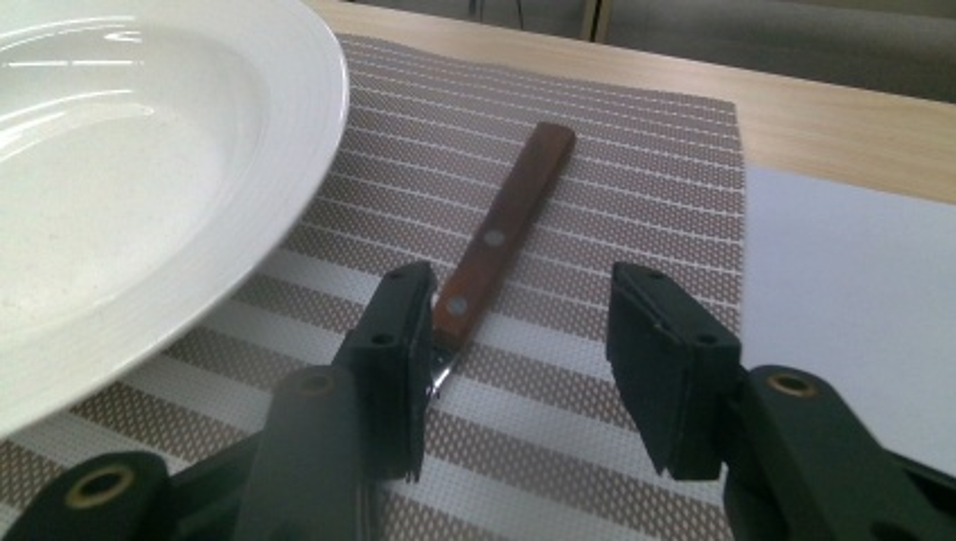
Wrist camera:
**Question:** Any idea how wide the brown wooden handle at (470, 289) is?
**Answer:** Around 1.4 cm across.

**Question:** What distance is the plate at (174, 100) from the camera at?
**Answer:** About 19.3 cm.

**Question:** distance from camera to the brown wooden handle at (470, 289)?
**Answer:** Roughly 14.4 cm.

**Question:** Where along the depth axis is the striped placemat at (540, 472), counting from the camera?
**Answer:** That's 12.0 cm.

